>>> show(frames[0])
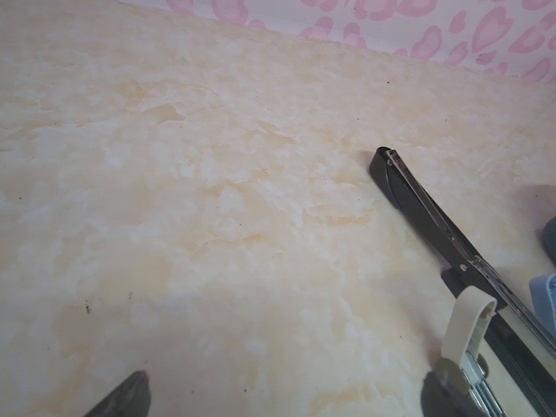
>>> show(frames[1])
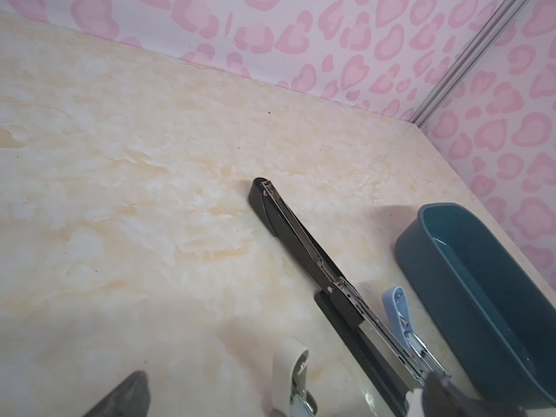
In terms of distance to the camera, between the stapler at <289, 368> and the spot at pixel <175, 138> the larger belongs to the spot at pixel <175, 138>.
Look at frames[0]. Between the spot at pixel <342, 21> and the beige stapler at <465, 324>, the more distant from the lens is the spot at pixel <342, 21>.
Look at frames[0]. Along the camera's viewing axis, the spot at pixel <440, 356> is 22.5 centimeters out.
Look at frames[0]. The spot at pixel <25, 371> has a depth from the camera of 16.6 centimeters.
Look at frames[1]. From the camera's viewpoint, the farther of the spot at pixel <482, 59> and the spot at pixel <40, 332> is the spot at pixel <482, 59>.
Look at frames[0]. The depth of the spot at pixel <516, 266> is 29.9 centimeters.
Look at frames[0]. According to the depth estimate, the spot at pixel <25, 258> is 20.3 centimeters from the camera.
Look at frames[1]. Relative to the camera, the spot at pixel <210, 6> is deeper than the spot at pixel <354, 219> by 6.7 centimeters.
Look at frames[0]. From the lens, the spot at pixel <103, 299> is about 19.8 centimeters away.
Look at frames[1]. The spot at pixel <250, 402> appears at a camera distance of 20.9 centimeters.
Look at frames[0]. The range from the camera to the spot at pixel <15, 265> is 19.8 centimeters.
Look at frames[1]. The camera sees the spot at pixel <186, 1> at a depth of 46.1 centimeters.
